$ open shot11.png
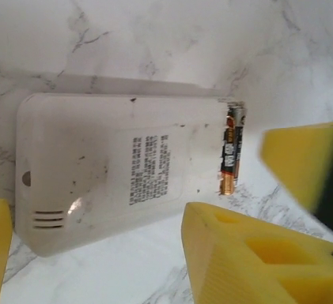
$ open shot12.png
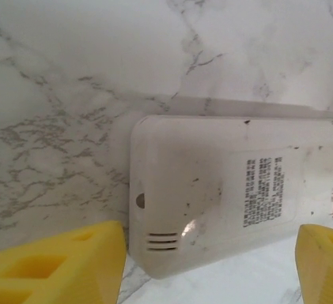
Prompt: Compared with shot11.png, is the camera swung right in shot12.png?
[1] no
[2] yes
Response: 1

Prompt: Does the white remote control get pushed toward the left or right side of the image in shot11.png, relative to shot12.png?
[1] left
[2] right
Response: 1

